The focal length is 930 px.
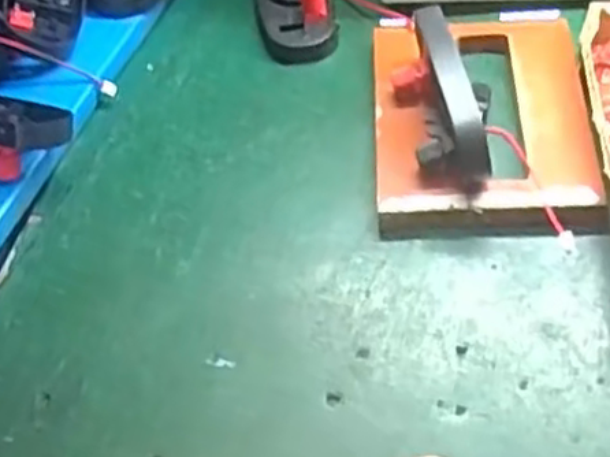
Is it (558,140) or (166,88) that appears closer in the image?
(558,140)

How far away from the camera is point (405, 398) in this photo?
1.445 ft

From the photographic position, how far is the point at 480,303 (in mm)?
466

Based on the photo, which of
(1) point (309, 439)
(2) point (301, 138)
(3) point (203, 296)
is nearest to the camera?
(1) point (309, 439)

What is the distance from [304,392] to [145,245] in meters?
0.13

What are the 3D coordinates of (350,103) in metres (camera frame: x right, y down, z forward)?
(0.028, -0.076, 0.558)

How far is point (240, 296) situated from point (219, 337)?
25 millimetres

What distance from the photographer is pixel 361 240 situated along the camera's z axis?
0.50 m

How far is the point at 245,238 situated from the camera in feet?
1.67

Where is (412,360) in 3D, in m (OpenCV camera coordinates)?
(0.052, 0.064, 0.451)

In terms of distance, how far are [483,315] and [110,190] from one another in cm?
22.2

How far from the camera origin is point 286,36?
0.58 metres

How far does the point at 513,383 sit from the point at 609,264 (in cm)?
8.6

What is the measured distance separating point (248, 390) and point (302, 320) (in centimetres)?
4.5

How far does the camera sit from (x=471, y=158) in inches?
18.38

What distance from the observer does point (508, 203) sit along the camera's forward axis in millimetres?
484

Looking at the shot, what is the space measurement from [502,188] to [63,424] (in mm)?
251

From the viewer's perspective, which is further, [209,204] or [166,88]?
[166,88]

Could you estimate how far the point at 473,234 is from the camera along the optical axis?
1.615 ft

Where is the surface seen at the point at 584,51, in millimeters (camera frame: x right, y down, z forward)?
(162, -102, 527)

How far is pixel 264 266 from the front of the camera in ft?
1.63

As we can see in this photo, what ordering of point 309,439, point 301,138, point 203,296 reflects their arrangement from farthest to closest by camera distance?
point 301,138
point 203,296
point 309,439
